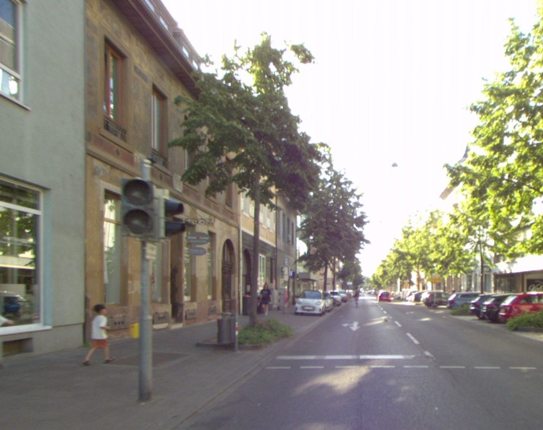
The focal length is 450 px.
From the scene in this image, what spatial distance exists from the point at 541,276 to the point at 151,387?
3608 cm

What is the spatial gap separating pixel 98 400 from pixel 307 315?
852 inches

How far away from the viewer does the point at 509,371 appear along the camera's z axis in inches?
317

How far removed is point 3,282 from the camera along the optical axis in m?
10.1

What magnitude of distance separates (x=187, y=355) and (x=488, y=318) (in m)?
14.9

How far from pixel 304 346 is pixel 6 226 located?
24.7 feet

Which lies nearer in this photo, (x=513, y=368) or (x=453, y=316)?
(x=513, y=368)

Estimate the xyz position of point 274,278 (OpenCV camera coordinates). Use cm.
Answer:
(41, 458, 3243)

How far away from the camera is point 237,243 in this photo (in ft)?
77.3

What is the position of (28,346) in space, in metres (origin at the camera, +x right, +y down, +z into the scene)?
(-4.45, 2.53, 9.20)

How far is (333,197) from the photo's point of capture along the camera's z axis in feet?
119

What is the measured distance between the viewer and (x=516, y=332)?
1487 cm

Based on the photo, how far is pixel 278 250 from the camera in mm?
33824

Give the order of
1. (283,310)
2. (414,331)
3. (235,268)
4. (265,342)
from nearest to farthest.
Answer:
1. (265,342)
2. (414,331)
3. (235,268)
4. (283,310)

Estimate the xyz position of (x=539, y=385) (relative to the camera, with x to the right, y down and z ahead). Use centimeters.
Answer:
(481, 299, 691)

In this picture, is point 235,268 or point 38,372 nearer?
point 38,372

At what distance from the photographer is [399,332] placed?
16088 millimetres

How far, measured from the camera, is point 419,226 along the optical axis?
60.2 metres

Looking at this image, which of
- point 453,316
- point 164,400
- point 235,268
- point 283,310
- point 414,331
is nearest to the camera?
point 164,400

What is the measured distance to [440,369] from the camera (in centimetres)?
854

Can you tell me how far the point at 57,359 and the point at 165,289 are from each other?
18.7 feet

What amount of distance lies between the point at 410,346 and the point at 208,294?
9.56 m

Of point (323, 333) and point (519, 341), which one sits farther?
point (323, 333)
